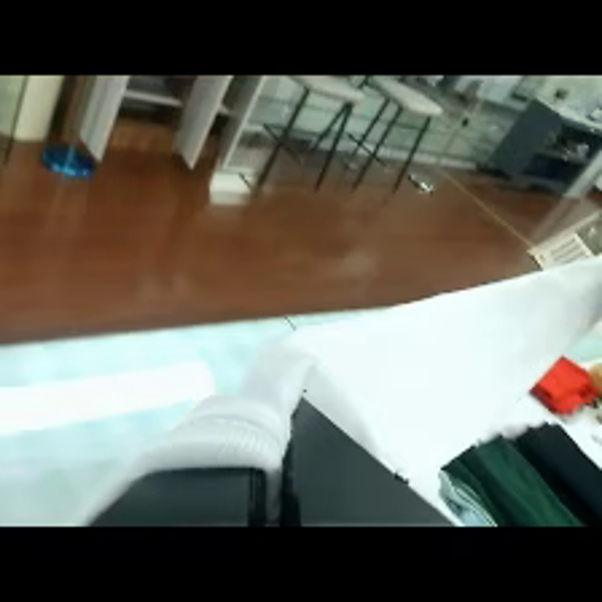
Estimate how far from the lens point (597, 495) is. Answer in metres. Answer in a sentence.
From where the picture was taken, point (597, 495) is about 1.205 metres away.
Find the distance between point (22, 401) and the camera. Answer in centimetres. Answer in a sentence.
Seen from the camera, point (22, 401) lies at a depth of 83.9 centimetres.
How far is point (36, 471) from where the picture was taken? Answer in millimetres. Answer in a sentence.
From where the picture was taken, point (36, 471) is about 771 millimetres away.
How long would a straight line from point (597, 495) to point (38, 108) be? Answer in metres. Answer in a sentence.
The 3D distance between point (597, 495) and point (38, 108) comes to 2.005 metres.
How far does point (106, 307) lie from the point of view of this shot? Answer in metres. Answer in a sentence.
Point (106, 307) lies at roughly 1.897 metres from the camera.
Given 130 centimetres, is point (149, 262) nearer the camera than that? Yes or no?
No.
